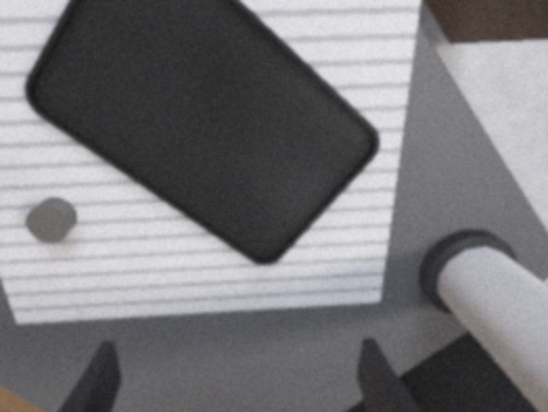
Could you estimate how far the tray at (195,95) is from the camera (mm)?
314 millimeters.
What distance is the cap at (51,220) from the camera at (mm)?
313 millimeters.
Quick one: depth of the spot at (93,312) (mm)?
374 millimeters.
